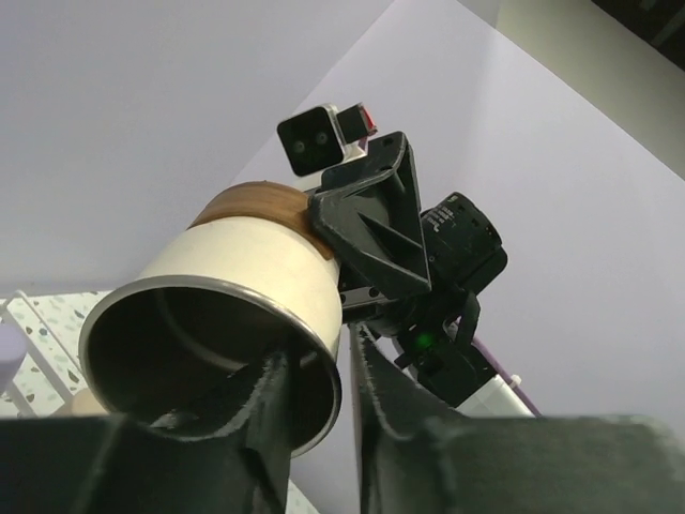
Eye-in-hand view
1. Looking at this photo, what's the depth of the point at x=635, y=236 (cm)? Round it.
76cm
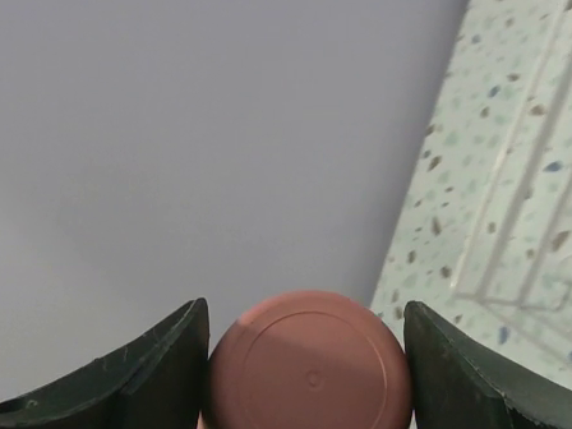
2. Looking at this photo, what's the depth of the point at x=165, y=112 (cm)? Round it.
64cm
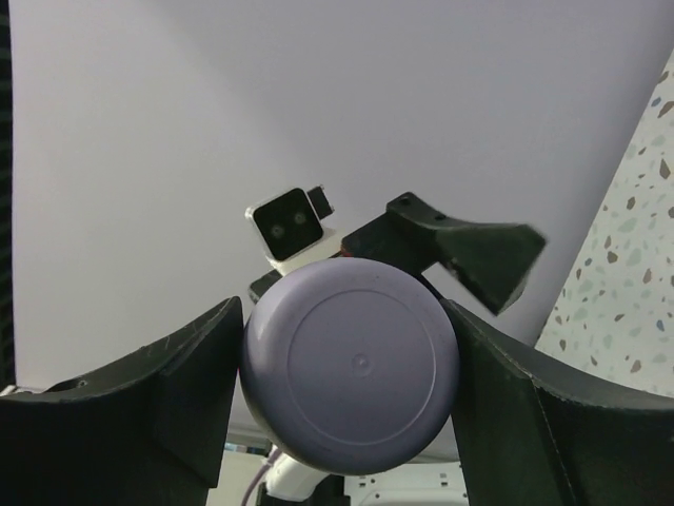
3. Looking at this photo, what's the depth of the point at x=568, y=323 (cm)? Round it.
68cm
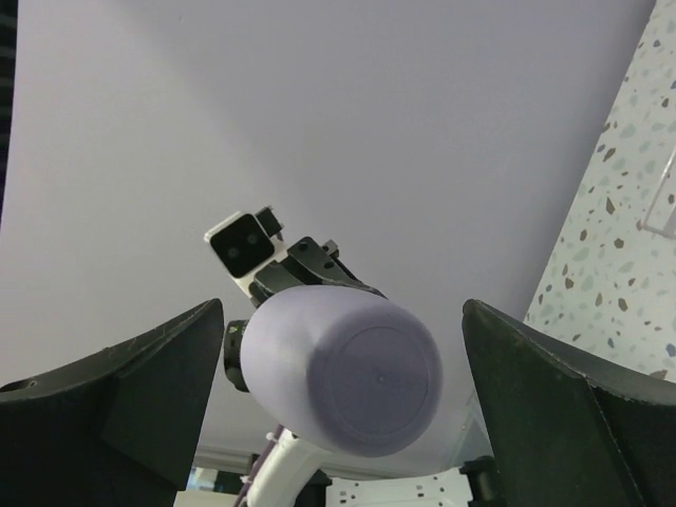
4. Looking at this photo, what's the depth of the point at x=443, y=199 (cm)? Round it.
73cm
